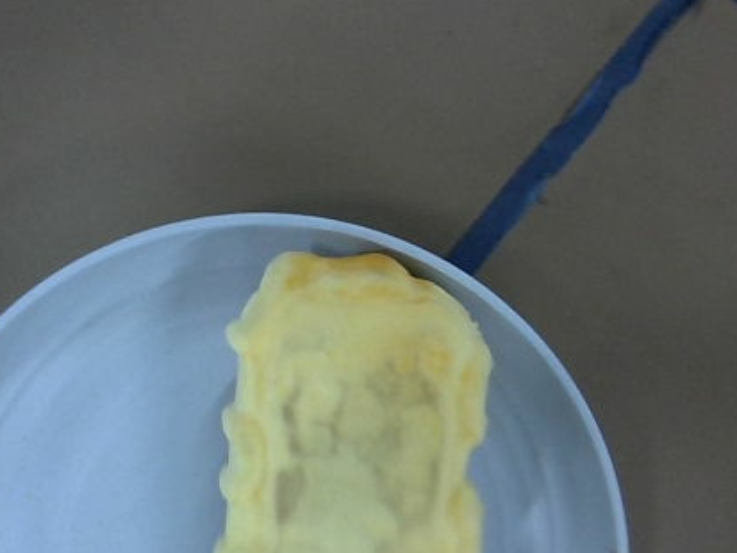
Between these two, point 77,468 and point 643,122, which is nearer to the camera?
point 77,468

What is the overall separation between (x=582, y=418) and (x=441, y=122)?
0.308 feet

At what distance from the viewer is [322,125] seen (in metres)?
0.247

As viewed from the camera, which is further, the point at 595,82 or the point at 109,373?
the point at 595,82

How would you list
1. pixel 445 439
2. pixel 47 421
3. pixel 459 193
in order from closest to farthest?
pixel 445 439
pixel 47 421
pixel 459 193

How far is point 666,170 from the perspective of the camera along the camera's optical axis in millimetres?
257

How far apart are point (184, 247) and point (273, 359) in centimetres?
4.3

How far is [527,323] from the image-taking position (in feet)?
0.831

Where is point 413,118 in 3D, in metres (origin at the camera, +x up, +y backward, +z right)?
(0.047, -0.249, 0.013)

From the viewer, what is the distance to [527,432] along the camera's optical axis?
24.3cm

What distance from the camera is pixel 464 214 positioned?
0.824ft

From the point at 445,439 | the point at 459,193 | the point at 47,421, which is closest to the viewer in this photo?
the point at 445,439

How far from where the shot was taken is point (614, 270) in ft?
0.840

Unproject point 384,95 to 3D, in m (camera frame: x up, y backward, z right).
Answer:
(0.054, -0.248, 0.005)

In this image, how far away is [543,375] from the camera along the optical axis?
23.2 cm

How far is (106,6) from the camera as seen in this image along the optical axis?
23.9 cm

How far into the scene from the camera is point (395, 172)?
24.9cm

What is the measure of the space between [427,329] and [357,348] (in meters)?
0.018

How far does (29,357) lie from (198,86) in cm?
9.2

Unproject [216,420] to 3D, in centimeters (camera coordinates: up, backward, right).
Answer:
(-4.2, -24.1, -4.5)

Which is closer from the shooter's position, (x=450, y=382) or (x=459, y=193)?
(x=450, y=382)

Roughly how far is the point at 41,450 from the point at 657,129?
204mm

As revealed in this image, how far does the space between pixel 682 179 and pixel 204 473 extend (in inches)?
6.58
